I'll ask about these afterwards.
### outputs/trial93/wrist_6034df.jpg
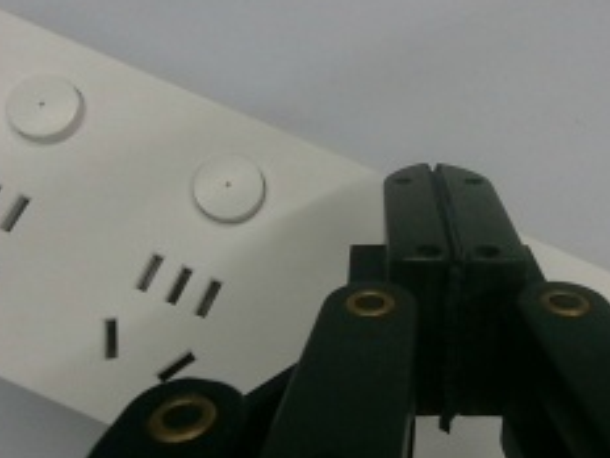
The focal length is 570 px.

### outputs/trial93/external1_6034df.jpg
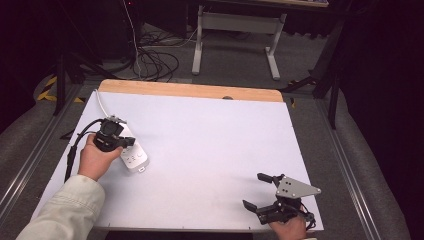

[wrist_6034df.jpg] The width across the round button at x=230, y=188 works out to 15 mm.
